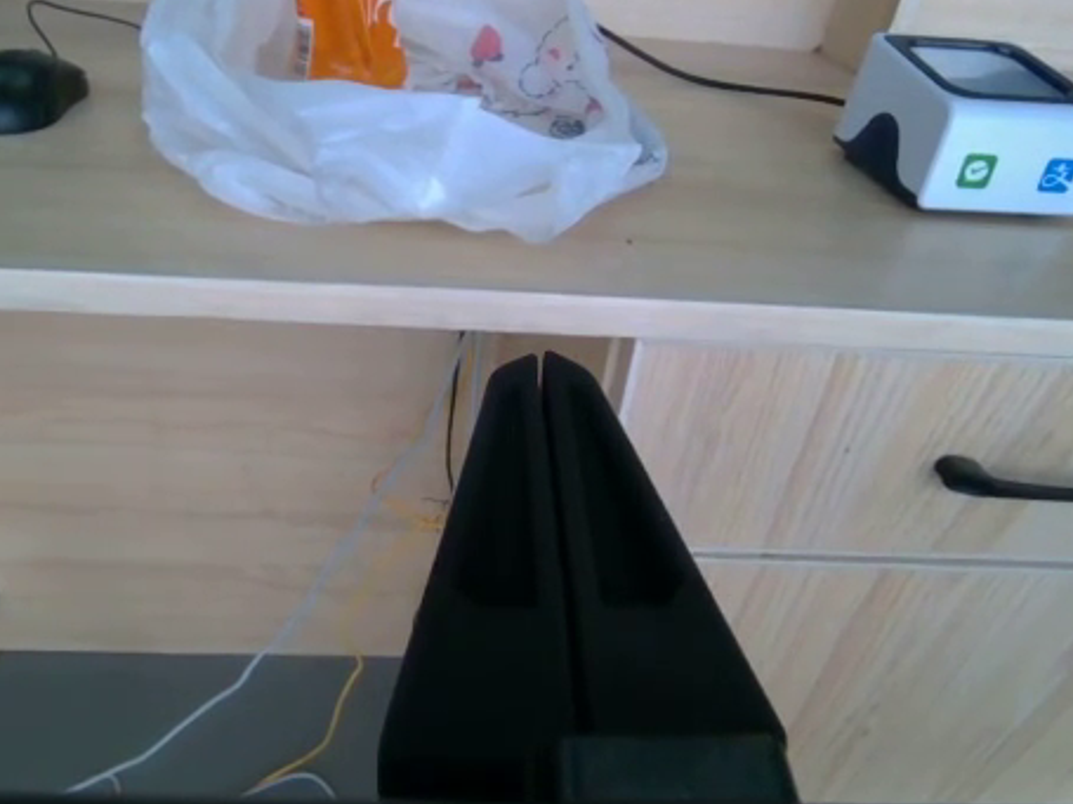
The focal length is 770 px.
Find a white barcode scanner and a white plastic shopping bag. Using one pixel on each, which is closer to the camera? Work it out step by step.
White barcode scanner: pixel (977, 126), depth: about 38.0 cm
White plastic shopping bag: pixel (392, 114), depth: about 25.4 cm
Compare the depths: 25.4 < 38.0
Closer: white plastic shopping bag
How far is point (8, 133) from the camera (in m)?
0.410
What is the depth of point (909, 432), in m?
0.356
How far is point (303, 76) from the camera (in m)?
0.436
